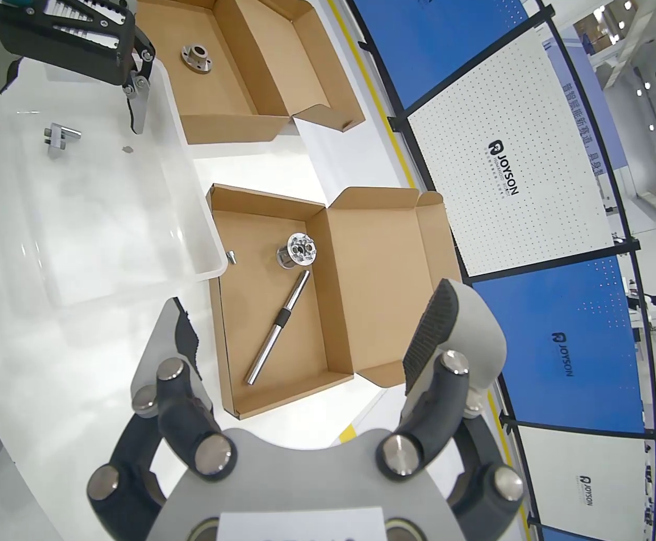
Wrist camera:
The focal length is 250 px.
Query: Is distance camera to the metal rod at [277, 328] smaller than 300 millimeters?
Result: No
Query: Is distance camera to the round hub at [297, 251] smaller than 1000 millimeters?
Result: Yes
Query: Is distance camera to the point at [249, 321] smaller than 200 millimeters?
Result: No
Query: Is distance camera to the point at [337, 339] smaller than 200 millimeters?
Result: No
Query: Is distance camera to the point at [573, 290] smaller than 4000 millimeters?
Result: Yes
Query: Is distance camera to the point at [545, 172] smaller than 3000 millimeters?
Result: Yes
